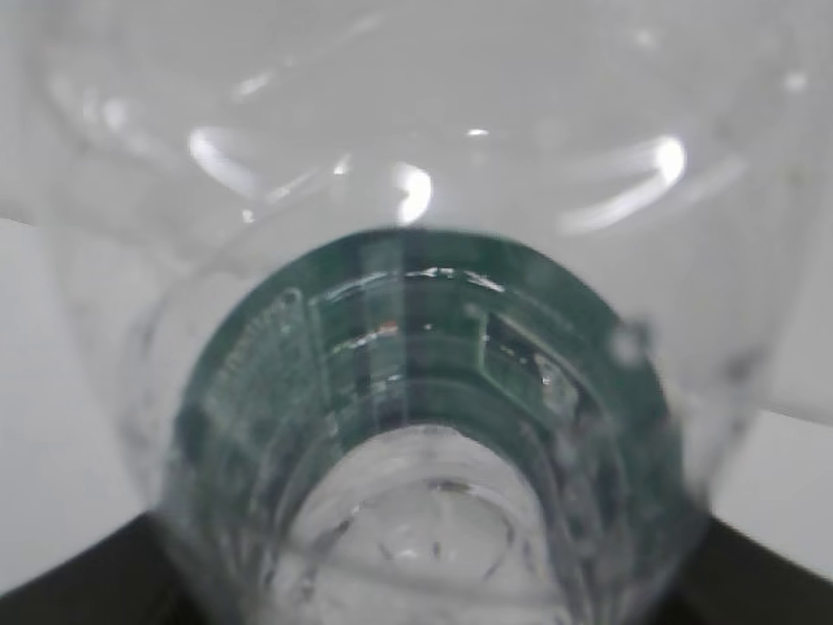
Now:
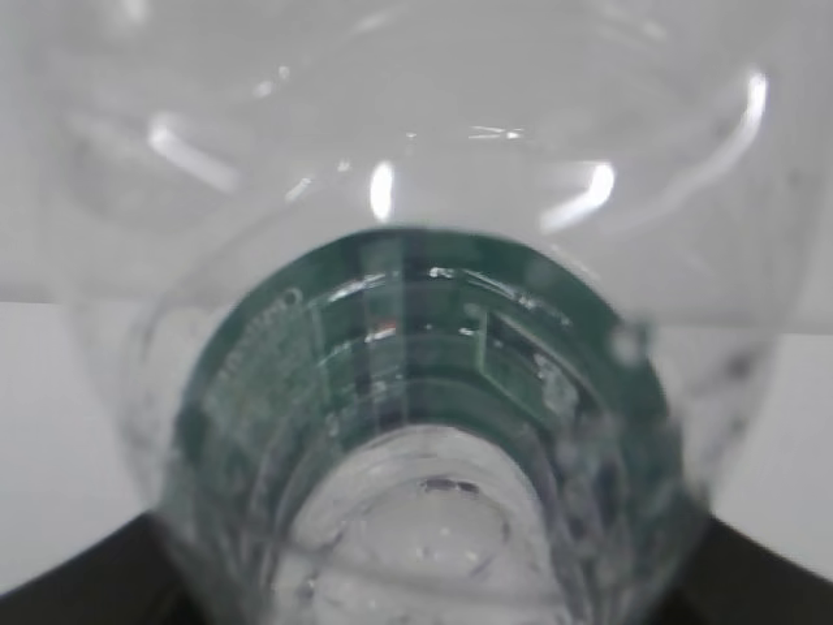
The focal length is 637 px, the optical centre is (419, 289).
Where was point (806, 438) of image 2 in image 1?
out of view
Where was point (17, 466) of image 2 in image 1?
[56, 402]
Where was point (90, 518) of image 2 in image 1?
[119, 468]
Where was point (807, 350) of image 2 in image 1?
out of view
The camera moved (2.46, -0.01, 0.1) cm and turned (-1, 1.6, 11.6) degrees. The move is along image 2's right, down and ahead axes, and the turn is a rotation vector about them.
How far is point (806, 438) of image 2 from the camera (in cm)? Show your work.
Match in image 1: out of view, so can't triangulate
Estimated depth ~ 36.8 cm
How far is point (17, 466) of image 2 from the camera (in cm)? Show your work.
Match in image 1: (56, 402)
Lens distortion: small
With the camera's turn undone = (56, 402) rotated by (1, -1.6, -11.6) degrees = (63, 466)
Parallax in x = 63 - 17 = 46 px
Pixels from centre = 63 - 419 = -356 px
Depth = (focal length * move right - pixels from centre * move ahead) / parallax = (637 * 2.46 - (-356) * 0.1) / 46 = (1567.02 - (-35.6)) / 46 = 1602.62 / 46 = 34.8 cm
